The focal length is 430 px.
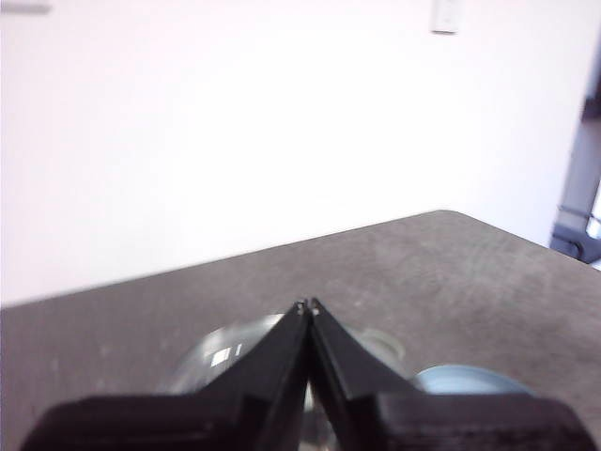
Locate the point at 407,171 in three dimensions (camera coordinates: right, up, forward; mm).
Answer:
(267, 146, 1144)

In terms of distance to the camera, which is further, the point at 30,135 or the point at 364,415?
the point at 30,135

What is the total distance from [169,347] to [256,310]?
156mm

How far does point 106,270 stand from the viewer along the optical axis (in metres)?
0.80

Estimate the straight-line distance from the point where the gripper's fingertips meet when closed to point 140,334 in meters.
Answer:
0.60

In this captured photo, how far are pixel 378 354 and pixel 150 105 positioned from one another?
1.882ft

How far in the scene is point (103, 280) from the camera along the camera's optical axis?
2.642 feet

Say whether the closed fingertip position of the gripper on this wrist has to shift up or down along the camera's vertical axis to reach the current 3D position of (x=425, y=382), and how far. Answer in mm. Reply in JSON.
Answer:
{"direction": "down", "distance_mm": 186}

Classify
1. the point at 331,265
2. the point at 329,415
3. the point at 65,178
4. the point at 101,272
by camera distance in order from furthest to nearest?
the point at 331,265 > the point at 101,272 > the point at 65,178 > the point at 329,415

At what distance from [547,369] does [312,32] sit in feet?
2.39

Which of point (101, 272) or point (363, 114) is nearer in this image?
point (101, 272)

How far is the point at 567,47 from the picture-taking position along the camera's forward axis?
1.28 meters

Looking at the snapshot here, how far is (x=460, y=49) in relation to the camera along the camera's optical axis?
107.2 cm

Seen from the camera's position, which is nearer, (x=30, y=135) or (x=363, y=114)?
(x=30, y=135)

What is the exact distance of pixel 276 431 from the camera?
0.261ft

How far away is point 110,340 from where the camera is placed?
0.64 meters

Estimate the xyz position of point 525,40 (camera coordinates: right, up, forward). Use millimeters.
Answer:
(599, 510, 1179)

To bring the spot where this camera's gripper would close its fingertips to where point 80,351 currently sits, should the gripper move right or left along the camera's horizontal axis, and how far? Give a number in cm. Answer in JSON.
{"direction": "left", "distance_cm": 32.5}

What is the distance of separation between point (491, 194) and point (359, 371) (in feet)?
4.69

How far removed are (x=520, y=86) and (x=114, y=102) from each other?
1.10m

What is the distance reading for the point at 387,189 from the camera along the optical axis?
44.52 inches

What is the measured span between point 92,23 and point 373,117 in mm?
607

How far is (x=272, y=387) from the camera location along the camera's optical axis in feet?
0.26

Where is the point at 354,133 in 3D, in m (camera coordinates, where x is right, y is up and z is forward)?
(0.110, 0.217, 1.002)

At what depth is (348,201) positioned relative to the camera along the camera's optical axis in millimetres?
1073

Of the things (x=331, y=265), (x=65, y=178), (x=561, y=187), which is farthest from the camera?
(x=561, y=187)

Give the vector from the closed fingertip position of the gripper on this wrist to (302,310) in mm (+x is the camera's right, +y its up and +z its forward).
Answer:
(-1, 3, -14)
